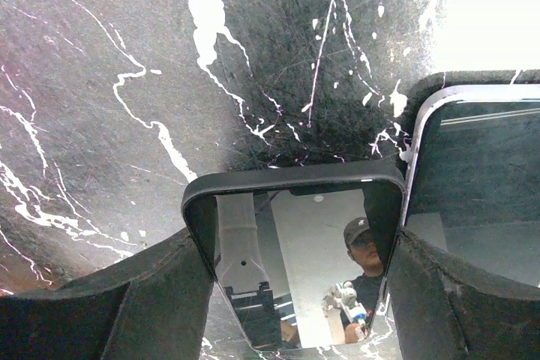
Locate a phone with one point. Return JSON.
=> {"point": [294, 225]}
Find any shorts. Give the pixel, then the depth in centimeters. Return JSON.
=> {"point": null, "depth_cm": null}
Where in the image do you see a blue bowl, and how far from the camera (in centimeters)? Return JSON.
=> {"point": null, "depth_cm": null}
